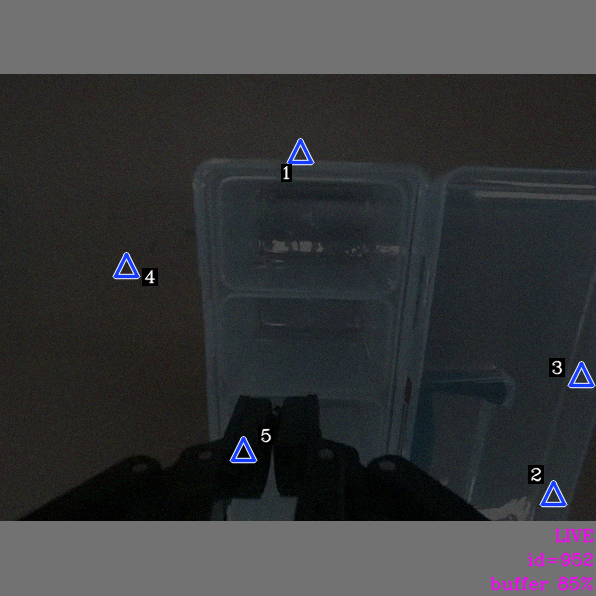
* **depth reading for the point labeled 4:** 28.2 cm
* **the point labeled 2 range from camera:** 23.7 cm
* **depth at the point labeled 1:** 25.3 cm
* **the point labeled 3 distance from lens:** 21.0 cm
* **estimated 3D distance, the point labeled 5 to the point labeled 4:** 22.2 cm
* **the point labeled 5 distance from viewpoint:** 11.2 cm
